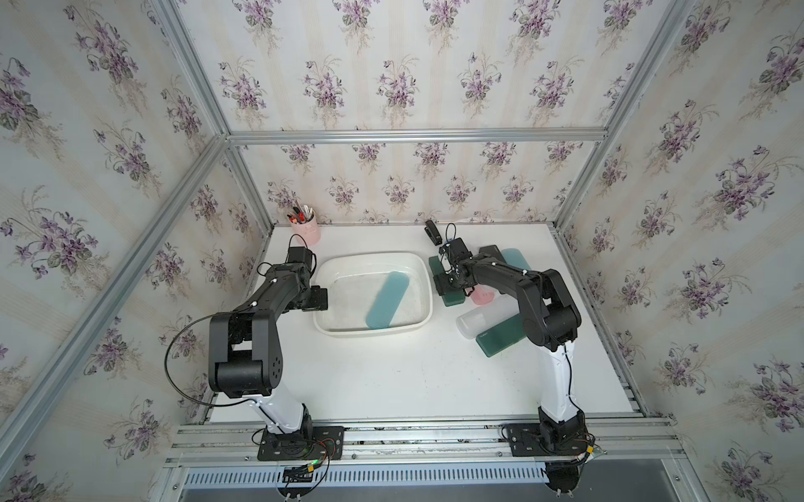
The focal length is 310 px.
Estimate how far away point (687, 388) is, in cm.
73.6
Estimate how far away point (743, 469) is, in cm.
61.8
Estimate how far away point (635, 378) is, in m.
0.899
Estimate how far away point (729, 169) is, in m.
0.645
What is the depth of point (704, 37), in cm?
69.3
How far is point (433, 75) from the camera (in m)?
0.863
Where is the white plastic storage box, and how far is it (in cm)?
(354, 280), 106.0 cm
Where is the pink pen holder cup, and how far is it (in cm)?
(310, 230), 109.9 cm
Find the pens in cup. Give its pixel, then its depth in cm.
(297, 217), 108.0 cm
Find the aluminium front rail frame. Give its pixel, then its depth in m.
(632, 453), 0.742 m
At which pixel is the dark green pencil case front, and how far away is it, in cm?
(493, 341), 90.9 cm
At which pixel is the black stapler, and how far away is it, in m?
(432, 232), 1.163 m
